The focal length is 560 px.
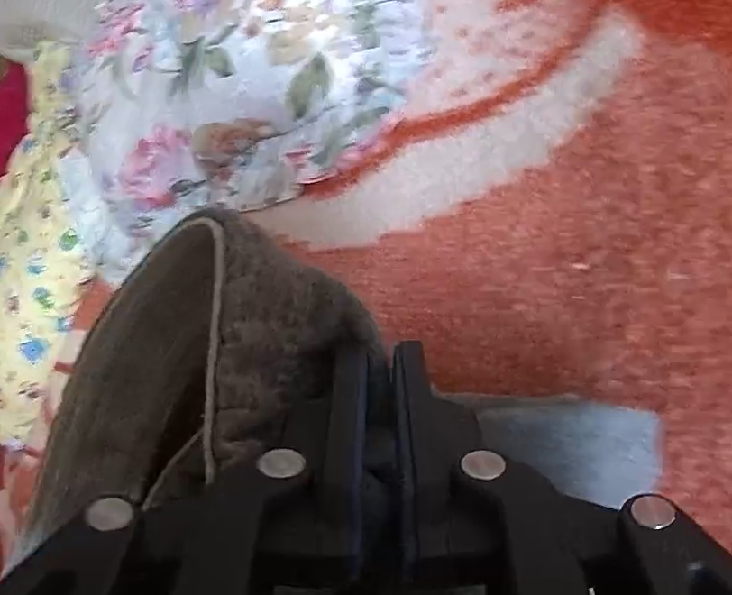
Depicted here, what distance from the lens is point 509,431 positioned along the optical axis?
4.59 inches

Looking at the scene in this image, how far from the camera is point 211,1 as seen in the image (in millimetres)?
348

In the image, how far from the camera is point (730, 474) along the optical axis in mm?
108

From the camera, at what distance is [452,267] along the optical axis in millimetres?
223

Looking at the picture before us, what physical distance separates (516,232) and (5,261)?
0.616m

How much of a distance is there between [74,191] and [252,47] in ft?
1.110

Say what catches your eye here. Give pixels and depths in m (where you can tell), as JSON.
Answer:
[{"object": "pants", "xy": [207, 339]}, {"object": "floral pillow", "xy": [262, 41], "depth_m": 0.320}, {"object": "yellow patterned pillow", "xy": [6, 267], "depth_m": 0.566}]

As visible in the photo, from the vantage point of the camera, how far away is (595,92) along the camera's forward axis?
0.627 ft

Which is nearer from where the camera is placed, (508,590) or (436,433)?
(508,590)

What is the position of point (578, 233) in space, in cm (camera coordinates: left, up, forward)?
(-7.2, 2.0, 17.7)

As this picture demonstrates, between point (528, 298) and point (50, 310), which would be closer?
point (528, 298)

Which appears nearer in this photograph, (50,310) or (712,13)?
(712,13)

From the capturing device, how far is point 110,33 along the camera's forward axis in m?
0.470

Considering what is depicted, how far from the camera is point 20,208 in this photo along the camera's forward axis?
0.612 m

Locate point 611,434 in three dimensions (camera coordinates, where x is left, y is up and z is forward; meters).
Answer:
(-0.055, -0.032, 0.114)

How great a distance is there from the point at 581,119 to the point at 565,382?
3.99 inches

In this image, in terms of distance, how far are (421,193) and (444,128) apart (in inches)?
1.40

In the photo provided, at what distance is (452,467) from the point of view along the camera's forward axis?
8.4 centimetres
